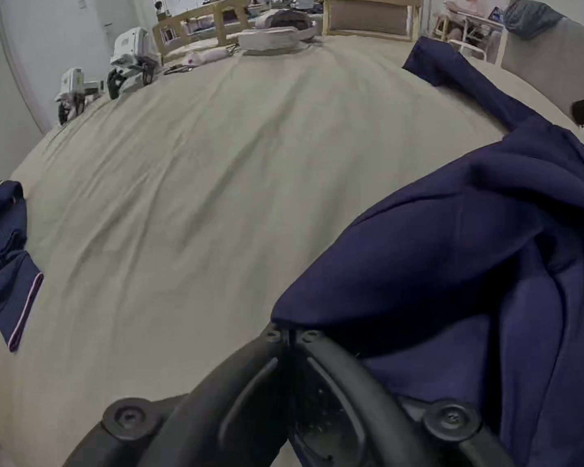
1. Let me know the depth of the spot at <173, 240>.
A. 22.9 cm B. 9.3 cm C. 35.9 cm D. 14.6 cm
D
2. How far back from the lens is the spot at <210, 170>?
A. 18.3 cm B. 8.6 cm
A
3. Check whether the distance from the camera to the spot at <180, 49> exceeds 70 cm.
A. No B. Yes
B
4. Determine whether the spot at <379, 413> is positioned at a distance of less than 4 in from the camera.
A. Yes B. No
A
